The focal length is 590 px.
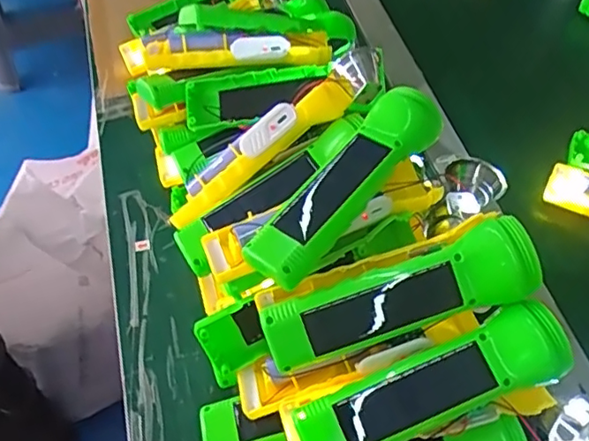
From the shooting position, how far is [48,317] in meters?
0.988

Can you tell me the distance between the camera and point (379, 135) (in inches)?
15.60

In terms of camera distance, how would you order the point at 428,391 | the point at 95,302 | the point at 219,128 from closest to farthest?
the point at 428,391
the point at 219,128
the point at 95,302

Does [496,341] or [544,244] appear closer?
[496,341]

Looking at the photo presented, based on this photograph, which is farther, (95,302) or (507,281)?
(95,302)

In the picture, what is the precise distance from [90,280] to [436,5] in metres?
0.680

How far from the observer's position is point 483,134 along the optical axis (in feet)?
2.067

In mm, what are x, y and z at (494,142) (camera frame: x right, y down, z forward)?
(214, -83, 627)

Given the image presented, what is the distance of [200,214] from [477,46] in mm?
507

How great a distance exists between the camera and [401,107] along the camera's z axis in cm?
40.2

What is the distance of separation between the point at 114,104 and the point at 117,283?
0.668ft

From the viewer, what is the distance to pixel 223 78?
18.95 inches

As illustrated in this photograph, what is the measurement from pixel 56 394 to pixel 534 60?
0.980 metres

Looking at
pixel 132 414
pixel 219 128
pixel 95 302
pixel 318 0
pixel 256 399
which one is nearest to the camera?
pixel 256 399

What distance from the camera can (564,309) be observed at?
1.536 feet

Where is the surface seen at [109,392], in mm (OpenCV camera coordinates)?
(-358, 331, 1128)

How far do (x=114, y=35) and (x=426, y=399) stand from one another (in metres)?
0.585

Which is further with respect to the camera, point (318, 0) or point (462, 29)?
point (462, 29)

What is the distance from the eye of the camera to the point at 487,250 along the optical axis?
0.344 m

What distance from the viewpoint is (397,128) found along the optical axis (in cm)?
40.1

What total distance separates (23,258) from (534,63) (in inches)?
31.11

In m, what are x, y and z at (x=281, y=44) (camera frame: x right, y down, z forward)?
(-0.011, -0.148, 0.493)

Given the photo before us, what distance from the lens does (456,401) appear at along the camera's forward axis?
336 millimetres
